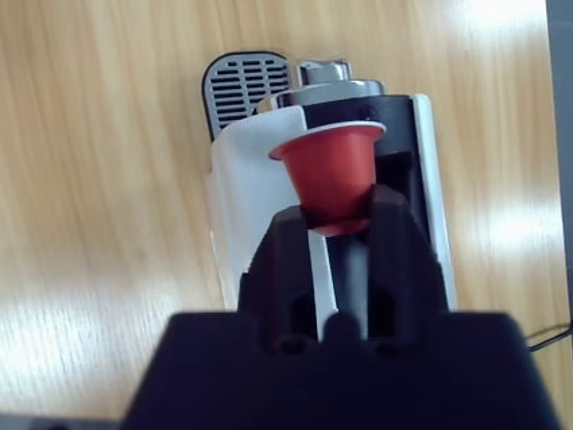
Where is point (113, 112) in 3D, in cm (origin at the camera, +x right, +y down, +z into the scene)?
(-13.3, -8.0, 33.4)

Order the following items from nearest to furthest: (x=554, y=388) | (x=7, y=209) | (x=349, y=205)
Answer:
(x=349, y=205)
(x=7, y=209)
(x=554, y=388)

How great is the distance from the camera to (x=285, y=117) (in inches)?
6.13

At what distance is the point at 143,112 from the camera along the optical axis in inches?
13.35

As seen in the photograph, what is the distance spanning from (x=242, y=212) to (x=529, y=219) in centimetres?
41.2

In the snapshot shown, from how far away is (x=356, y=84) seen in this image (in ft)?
0.543

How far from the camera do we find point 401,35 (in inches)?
15.36

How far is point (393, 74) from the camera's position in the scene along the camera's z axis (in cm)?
39.1

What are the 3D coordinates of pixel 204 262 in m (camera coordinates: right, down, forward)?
(-0.070, 0.041, 0.359)

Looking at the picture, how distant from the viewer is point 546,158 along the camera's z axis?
1.473 feet

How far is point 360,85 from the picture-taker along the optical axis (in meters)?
0.166

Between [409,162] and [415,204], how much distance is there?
1.9 cm

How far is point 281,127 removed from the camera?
0.515 feet

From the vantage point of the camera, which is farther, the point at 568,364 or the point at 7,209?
the point at 568,364

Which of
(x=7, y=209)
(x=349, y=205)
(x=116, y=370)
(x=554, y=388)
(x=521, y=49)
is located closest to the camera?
(x=349, y=205)

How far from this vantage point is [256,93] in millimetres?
338

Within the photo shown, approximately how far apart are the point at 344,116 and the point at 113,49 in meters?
0.249

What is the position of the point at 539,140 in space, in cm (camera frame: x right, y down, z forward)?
(30.1, -8.9, 44.4)

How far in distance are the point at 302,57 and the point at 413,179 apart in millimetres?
238

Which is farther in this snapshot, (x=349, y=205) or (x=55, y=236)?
(x=55, y=236)

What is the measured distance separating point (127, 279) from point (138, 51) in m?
0.182

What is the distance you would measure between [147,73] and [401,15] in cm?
24.4

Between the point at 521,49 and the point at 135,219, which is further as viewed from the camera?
the point at 521,49
